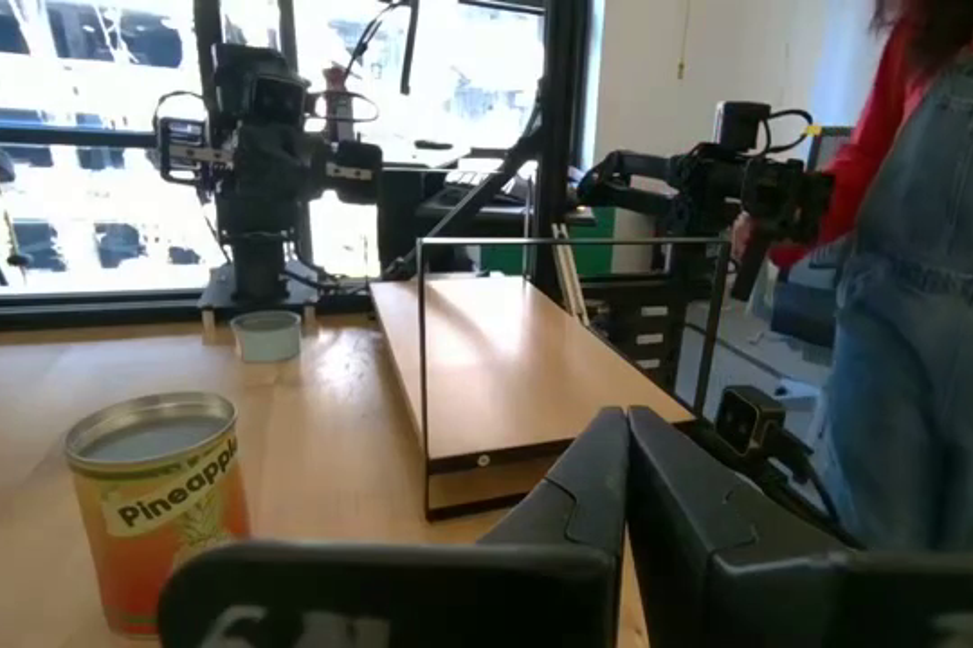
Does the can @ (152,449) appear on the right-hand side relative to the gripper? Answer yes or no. no
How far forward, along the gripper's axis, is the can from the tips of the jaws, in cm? roughly 13.3 centimeters
